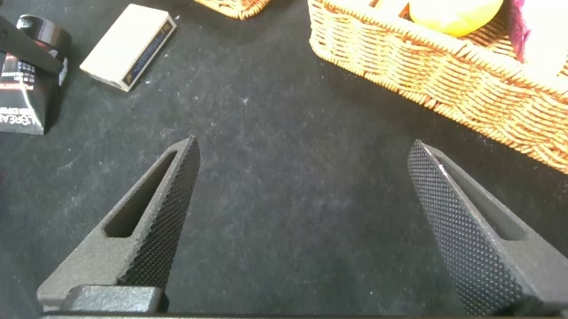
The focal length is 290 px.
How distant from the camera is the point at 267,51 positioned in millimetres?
282

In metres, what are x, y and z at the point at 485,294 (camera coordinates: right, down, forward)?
(0.056, 0.036, 0.078)

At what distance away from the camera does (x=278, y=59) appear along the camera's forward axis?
0.28m

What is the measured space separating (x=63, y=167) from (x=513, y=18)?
408 mm

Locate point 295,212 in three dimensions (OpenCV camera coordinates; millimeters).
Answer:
(10, 37, 217)

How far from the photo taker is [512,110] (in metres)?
0.17

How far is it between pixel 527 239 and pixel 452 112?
15.7 centimetres

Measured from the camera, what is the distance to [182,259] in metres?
0.22

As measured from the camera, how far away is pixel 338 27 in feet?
0.72

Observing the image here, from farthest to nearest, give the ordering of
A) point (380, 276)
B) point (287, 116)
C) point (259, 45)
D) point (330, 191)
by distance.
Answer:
point (259, 45) → point (287, 116) → point (330, 191) → point (380, 276)

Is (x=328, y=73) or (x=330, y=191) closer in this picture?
(x=330, y=191)

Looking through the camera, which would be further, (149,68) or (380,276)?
(149,68)

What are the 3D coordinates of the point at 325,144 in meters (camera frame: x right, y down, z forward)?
(0.035, -0.014, 0.232)

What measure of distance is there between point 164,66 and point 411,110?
24.6 centimetres

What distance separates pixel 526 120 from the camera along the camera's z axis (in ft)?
0.57

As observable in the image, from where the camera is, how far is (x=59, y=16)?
38.0 cm

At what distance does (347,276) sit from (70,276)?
0.539ft

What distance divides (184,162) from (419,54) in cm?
16.5

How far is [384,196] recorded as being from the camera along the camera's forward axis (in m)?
0.21

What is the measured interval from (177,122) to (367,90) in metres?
0.17

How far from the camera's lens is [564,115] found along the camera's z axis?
15.6 cm

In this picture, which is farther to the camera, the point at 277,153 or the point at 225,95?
the point at 225,95

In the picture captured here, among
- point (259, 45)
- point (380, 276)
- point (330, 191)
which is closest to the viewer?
point (380, 276)
